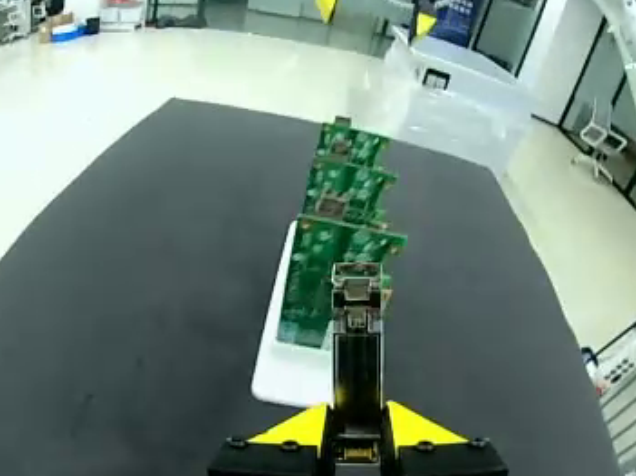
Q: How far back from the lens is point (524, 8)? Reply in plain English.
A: Point (524, 8) sits about 4.28 meters away.
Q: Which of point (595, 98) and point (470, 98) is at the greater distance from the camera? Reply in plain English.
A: Point (595, 98) is further.
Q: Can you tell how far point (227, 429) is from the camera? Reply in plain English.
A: It's about 0.25 meters away.
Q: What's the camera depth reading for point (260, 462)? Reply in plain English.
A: I'd estimate 0.07 meters.
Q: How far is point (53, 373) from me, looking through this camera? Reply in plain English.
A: Somewhere near 0.25 meters.
